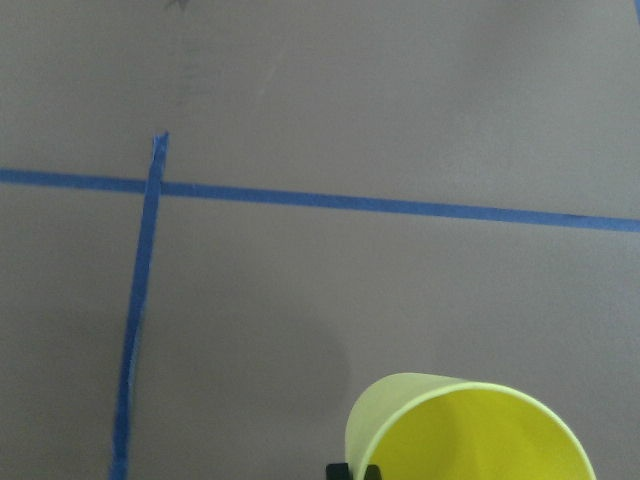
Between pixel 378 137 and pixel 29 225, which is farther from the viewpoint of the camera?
pixel 378 137

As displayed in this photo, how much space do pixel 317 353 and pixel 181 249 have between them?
0.358 ft

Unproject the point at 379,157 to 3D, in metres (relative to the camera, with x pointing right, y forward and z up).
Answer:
(0.043, 0.337, 0.062)

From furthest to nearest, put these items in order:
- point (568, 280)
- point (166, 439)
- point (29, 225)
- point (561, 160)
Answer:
point (561, 160)
point (568, 280)
point (29, 225)
point (166, 439)

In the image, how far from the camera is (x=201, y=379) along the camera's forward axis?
27.7 centimetres

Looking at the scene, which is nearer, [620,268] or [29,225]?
[29,225]

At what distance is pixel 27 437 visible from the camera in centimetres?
25.7

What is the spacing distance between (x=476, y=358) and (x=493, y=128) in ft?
0.572

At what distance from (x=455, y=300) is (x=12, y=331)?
275 mm

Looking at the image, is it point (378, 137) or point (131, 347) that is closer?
point (131, 347)

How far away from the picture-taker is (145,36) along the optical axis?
34.3cm

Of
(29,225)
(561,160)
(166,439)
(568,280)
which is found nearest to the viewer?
(166,439)

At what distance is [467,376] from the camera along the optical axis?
0.297 meters

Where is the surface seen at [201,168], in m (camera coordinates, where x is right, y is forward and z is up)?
(-0.081, 0.317, 0.051)

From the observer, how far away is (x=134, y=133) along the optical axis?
31.9 cm

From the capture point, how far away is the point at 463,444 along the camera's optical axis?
23.2 cm

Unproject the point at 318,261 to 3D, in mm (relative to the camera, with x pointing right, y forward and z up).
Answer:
(-1, 308, -12)

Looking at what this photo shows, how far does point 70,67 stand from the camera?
0.328m

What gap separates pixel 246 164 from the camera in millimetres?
322

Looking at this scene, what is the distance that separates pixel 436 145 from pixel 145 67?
0.719 ft

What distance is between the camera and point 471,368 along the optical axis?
0.299 m

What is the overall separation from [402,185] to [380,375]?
132 millimetres

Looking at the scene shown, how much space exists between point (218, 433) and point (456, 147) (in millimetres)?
255
